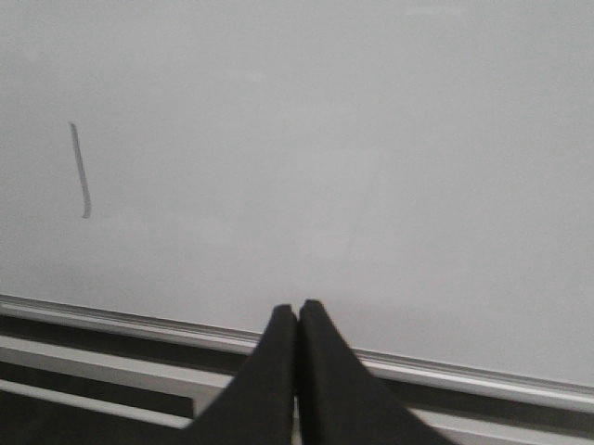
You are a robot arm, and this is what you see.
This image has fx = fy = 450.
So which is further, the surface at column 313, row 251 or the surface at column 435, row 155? the surface at column 313, row 251
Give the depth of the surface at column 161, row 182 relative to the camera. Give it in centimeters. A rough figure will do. 32 cm
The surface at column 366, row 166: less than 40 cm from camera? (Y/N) Y
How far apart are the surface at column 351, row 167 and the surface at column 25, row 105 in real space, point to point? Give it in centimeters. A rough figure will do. 24 cm
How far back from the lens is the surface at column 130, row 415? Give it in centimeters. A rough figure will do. 42 cm
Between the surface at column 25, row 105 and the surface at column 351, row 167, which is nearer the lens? the surface at column 351, row 167
